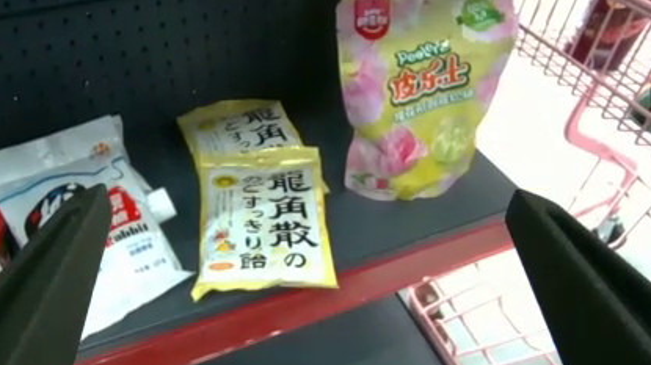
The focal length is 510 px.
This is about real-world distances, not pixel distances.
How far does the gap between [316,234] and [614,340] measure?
1.321 ft

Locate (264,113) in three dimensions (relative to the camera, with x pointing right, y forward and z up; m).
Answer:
(-0.076, 0.632, 0.082)

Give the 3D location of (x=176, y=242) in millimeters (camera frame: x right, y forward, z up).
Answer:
(-147, 491, -59)

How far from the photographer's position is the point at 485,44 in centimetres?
50.6

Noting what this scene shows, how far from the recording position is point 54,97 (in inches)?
21.61

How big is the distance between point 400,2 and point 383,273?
0.256 meters

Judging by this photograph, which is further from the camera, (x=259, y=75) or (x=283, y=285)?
(x=259, y=75)

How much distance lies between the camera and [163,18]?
0.556 metres

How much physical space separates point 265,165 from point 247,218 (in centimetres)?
9.0

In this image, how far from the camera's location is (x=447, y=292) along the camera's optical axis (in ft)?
3.194

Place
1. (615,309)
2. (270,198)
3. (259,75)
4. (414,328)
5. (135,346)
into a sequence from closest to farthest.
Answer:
1. (615,309)
2. (135,346)
3. (270,198)
4. (259,75)
5. (414,328)

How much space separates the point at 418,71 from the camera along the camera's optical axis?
501mm

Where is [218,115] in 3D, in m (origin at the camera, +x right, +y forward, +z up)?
(-0.132, 0.629, 0.081)

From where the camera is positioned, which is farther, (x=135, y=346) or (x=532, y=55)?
(x=532, y=55)

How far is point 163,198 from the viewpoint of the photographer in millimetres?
504

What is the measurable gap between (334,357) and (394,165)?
427 mm

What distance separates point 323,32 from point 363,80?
0.638 feet

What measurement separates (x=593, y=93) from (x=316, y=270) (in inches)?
13.25

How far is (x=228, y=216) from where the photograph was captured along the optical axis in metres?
0.494

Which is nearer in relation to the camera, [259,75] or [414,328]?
[259,75]

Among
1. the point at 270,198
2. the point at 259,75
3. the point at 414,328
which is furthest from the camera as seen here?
the point at 414,328

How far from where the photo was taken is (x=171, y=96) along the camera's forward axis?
0.615 metres

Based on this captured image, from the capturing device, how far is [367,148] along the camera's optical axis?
53.3 centimetres
